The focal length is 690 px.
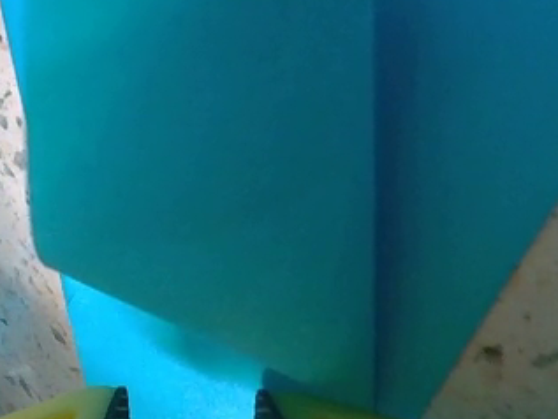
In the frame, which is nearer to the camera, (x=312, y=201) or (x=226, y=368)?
(x=312, y=201)

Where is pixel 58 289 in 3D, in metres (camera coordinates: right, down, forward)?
(-0.038, 0.014, 0.118)

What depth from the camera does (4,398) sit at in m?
0.153

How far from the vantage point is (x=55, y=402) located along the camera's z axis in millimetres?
81

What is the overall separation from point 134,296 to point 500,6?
6.2cm

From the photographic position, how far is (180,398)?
4.05 inches

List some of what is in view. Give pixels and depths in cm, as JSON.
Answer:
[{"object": "blue paper sheet", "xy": [203, 159], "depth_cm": 7.7}]

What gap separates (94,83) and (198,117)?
1.7 cm

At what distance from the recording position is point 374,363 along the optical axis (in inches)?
3.08

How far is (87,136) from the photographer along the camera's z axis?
8.8 centimetres

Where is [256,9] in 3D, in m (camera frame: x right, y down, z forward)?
(-0.002, -0.019, 0.066)

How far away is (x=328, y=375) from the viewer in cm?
8.2

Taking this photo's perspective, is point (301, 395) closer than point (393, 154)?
No

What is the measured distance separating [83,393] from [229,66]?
0.146 ft

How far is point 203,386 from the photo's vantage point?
9.8 centimetres

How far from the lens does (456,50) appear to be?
58 millimetres
